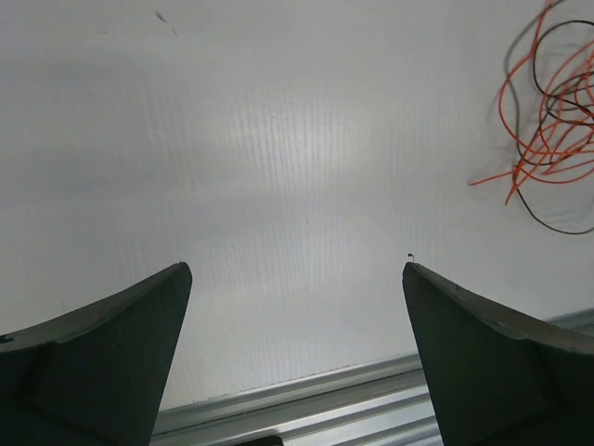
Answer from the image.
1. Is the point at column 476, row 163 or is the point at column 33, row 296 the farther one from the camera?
the point at column 476, row 163
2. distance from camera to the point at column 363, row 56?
25.0 cm
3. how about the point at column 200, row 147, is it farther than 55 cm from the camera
no
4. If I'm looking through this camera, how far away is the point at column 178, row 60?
22.4 cm
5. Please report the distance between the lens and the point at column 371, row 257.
29.4 cm
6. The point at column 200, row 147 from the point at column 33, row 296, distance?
14.7 cm
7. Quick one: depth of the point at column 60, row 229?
23.3 cm
